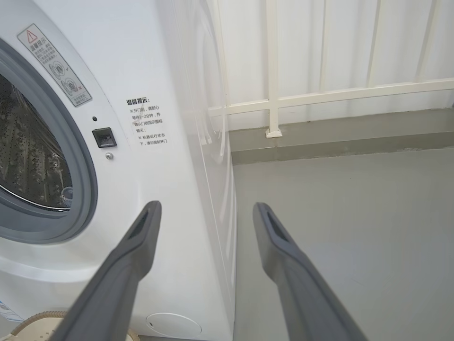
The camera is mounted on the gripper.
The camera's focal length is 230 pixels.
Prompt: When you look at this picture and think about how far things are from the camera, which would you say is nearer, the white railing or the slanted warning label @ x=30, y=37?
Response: The slanted warning label

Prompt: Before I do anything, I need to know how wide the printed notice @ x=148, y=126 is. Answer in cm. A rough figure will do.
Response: 3 centimeters

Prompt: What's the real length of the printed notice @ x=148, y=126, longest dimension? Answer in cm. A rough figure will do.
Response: 5 centimeters

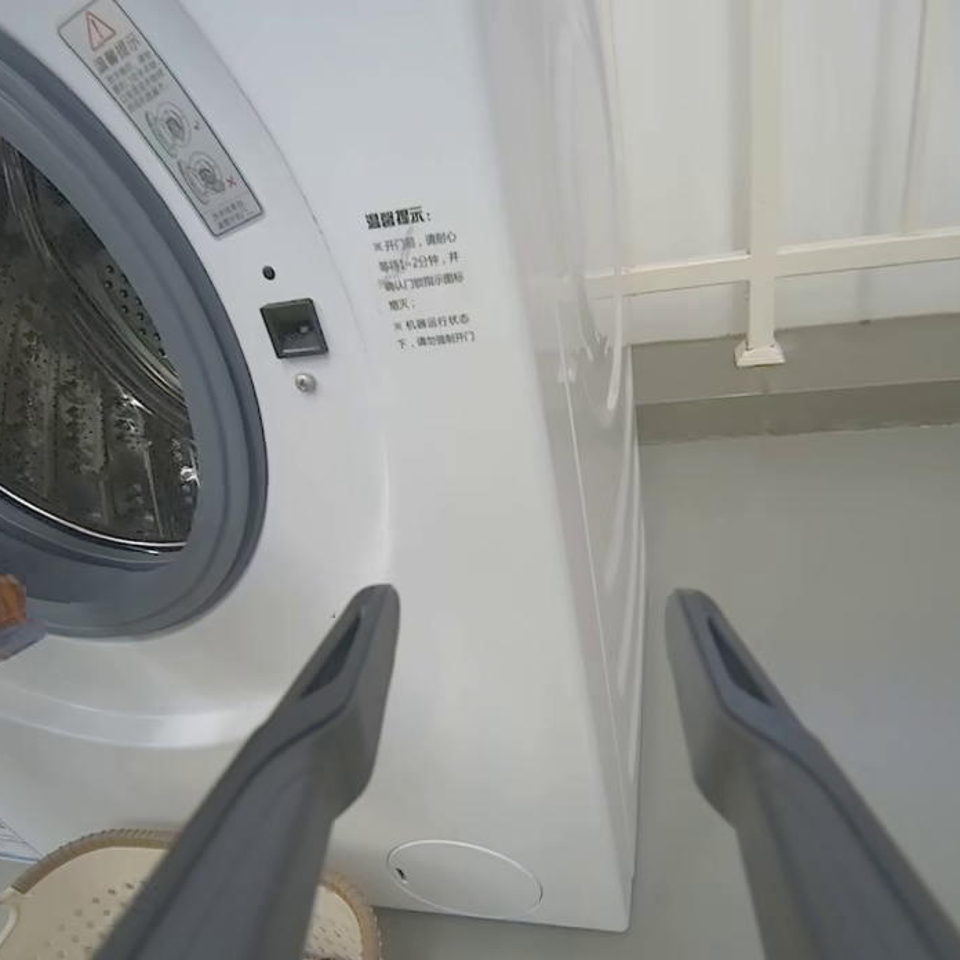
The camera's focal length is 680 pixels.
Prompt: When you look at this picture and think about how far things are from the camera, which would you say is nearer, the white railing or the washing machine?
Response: The washing machine

